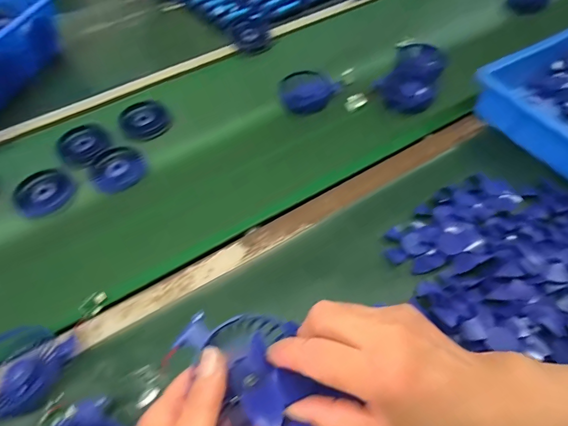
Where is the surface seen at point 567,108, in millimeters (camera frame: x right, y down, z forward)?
(445, -165, 592)

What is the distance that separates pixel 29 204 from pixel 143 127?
8.43 inches

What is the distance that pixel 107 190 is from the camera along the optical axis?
57.9cm

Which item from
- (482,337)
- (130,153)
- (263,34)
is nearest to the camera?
(482,337)

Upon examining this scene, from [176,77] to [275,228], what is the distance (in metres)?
0.423

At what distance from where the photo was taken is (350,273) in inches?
18.43

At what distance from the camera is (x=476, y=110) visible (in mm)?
595

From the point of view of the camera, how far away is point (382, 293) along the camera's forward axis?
0.458 metres

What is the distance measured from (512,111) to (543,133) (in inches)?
1.98

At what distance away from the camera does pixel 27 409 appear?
38.5 cm

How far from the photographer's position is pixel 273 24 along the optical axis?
2.762ft

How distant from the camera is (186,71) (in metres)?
0.761

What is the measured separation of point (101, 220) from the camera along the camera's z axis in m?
0.555

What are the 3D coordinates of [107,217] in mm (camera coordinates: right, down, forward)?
(-262, 6, 558)

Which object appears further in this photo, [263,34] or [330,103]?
[263,34]

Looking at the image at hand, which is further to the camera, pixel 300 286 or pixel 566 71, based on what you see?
pixel 566 71

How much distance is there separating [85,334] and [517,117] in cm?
63.1

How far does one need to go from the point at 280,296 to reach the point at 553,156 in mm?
422

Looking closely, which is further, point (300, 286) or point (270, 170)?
point (270, 170)

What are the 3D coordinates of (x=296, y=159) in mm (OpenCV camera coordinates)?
(22, -91, 640)

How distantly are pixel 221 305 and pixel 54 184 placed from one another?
356 millimetres

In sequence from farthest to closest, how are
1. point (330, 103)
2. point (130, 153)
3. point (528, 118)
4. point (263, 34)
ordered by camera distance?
1. point (263, 34)
2. point (330, 103)
3. point (130, 153)
4. point (528, 118)

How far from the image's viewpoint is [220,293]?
453 millimetres
